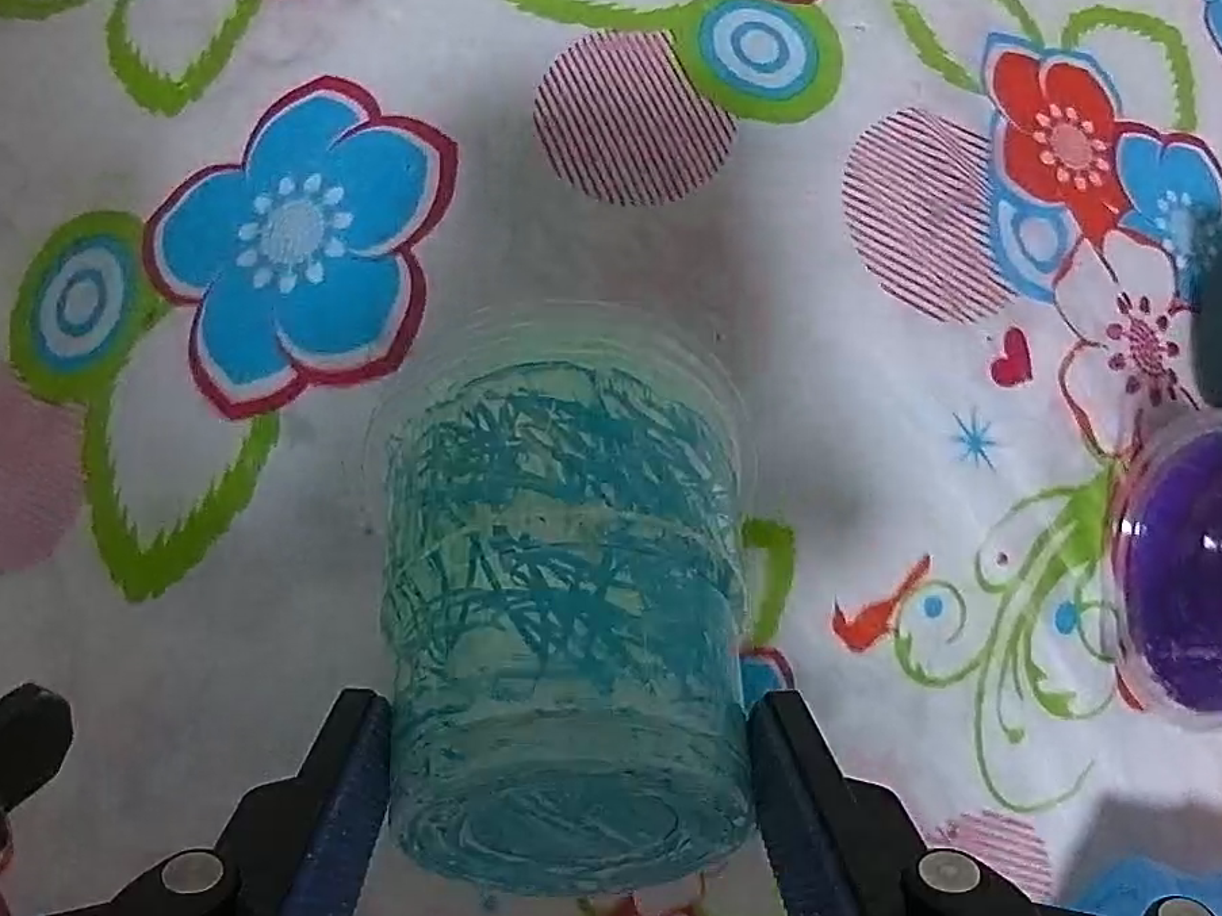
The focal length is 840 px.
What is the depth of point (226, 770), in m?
0.192
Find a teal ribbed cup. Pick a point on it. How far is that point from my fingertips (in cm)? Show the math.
Where the fingertips would meet: pixel (577, 728), depth ≈ 12.9 cm
Teal ribbed cup: pixel (558, 481), depth ≈ 11.9 cm
Forward = object depth − fingertip depth = 11.9 − 12.9 = -1.0 cm
Right of the fingertips ≈ -0.3 cm
Down from the fingertips ≈ -3.9 cm
Total distance = √(forward² + right² + down²) = √((-1.0)² + (-0.3)² + (-3.9)²) = 4.0 cm
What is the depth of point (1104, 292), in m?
0.202
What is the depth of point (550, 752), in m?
0.098
